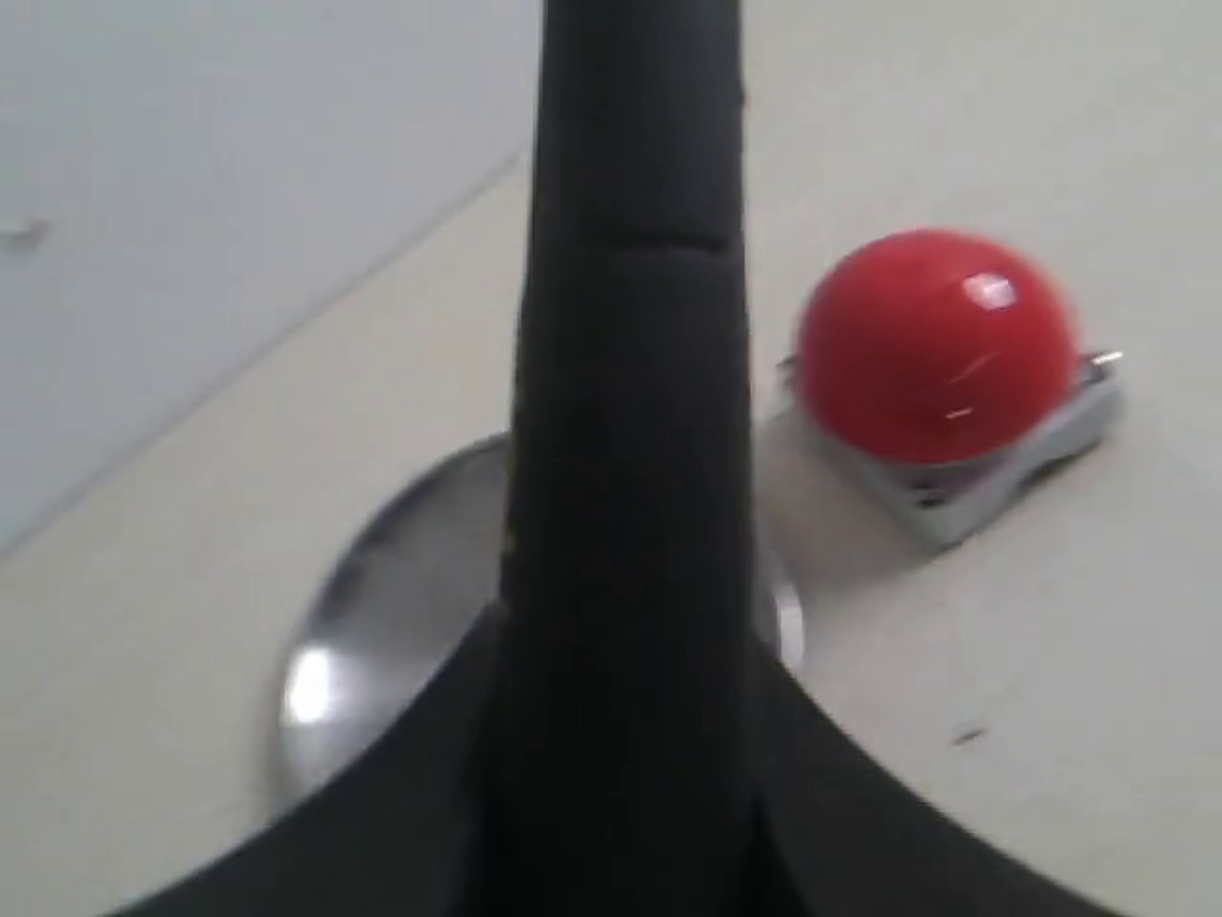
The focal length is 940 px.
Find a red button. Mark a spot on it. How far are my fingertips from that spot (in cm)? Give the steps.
Where the fingertips would meet: pixel (620, 666), depth ≈ 12.0 cm
Red button: pixel (936, 342), depth ≈ 29.0 cm
Ahead = object depth - fingertip depth = 29.0 - 12.0 = 17.0 cm
Right of the fingertips ≈ 10.0 cm
Down from the fingertips ≈ -5.4 cm
Distance = √(ahead² + right² + down²) = √(17.0² + 10.0² + (-5.4)²) = 20.4 cm
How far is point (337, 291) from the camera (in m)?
0.54
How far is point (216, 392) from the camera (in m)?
0.53
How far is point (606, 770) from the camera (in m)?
0.07
